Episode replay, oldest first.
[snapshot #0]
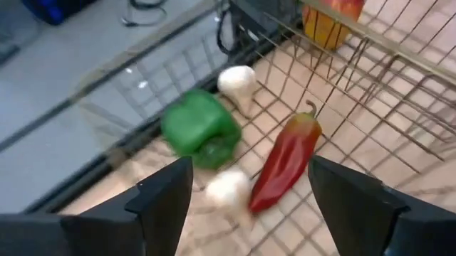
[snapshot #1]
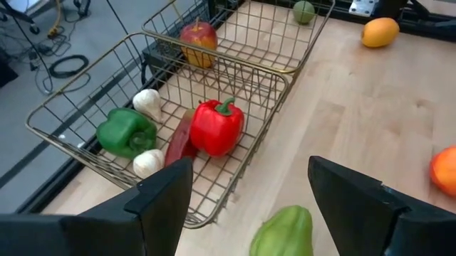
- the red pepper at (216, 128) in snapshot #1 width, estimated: 7.6 cm.
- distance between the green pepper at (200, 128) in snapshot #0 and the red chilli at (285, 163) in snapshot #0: 9.5 cm.
